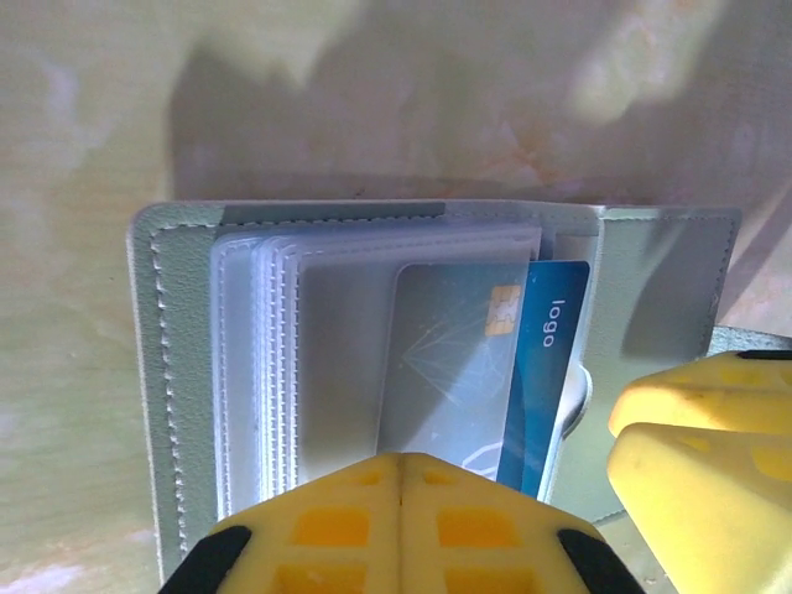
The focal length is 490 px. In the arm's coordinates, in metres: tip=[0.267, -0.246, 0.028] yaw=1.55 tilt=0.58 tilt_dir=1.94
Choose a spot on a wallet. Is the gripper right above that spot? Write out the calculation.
Wallet: pixel (224, 444)
Spot straight below the gripper: (396, 443)
Error right in the picture ≈ -0.031 m
Error up in the picture ≈ 0.007 m
Picture right, in the arm's axes = (cos(yaw), sin(yaw)) = (cos(1.55), sin(1.55)) = (0.021, 1.000)
Picture up, in the arm's axes = (-sin(yaw), cos(yaw)) = (-1.000, 0.021)
Move = error right · picture right + error up · picture up = -0.031 · (0.021, 1.000) + 0.007 · (-1.000, 0.021) = (-0.008, -0.031) m
Goal = tip + move = (0.267, -0.246) + (-0.008, -0.031) = (0.259, -0.277) m
Length of the move = √((-0.008)² + (-0.031)²) = 0.032 m
Lined up (within 0.02 m)? 0.032 ≥ 0.02, so no
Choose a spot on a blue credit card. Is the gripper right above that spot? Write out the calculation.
Blue credit card: pixel (557, 284)
Spot straight below the gripper: (396, 443)
Error right in the picture ≈ 0.041 m
Error up in the picture ≈ 0.027 m
Picture right, in the arm's axes = (cos(yaw), sin(yaw)) = (cos(1.55), sin(1.55)) = (0.021, 1.000)
Picture up, in the arm's axes = (-sin(yaw), cos(yaw)) = (-1.000, 0.021)
Move = error right · picture right + error up · picture up = 0.041 · (0.021, 1.000) + 0.027 · (-1.000, 0.021) = (-0.026, 0.042) m
Goal = tip + move = (0.267, -0.246) + (-0.026, 0.042) = (0.241, -0.204) m
Length of the move = √((-0.026)² + 0.042²) = 0.049 m
Lined up (within 0.02 m)? 0.049 ≥ 0.02, so no
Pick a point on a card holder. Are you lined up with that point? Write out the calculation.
Card holder: pixel (658, 260)
Spot straight below the gripper: (396, 443)
Error right in the picture ≈ 0.085 m
Error up in the picture ≈ 0.027 m
Picture right, in the arm's axes = (cos(yaw), sin(yaw)) = (cos(1.55), sin(1.55)) = (0.021, 1.000)
Picture up, in the arm's axes = (-sin(yaw), cos(yaw)) = (-1.000, 0.021)
Move = error right · picture right + error up · picture up = 0.085 · (0.021, 1.000) + 0.027 · (-1.000, 0.021) = (-0.025, 0.086) m
Goal = tip + move = (0.267, -0.246) + (-0.025, 0.086) = (0.242, -0.160) m
Length of the move = √((-0.025)² + 0.086²) = 0.090 m
Lined up (within 0.02 m)? 0.090 ≥ 0.02, so no
